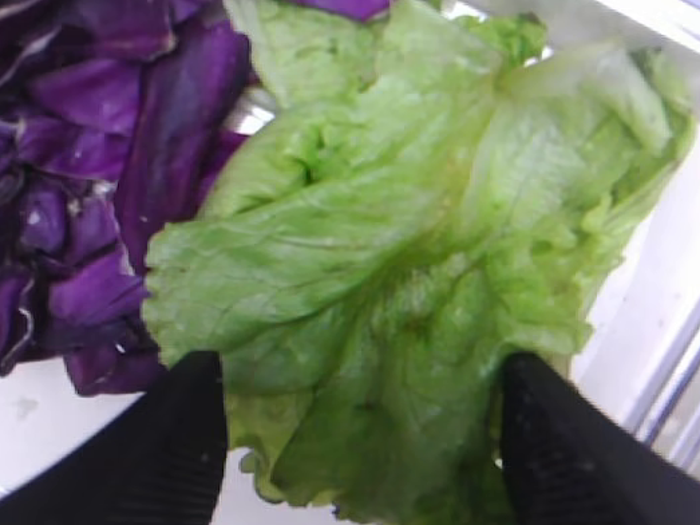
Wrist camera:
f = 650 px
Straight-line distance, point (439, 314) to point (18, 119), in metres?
~0.098 m
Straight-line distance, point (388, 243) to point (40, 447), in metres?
~0.111 m
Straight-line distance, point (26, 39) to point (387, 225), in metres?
~0.082 m
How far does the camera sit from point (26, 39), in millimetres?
~132 mm
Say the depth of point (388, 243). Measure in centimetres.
~13.0 cm
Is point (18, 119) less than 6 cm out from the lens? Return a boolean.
False
